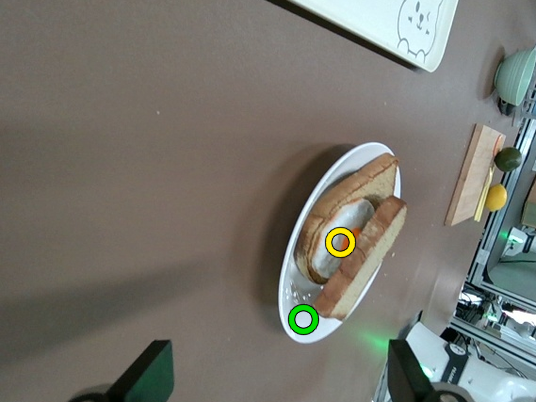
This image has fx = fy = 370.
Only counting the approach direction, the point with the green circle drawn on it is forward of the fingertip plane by 19.8 cm.
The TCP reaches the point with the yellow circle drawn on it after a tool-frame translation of 4.4 cm right, 1.5 cm up and 18.5 cm forward.
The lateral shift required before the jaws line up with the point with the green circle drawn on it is 0.9 cm right.
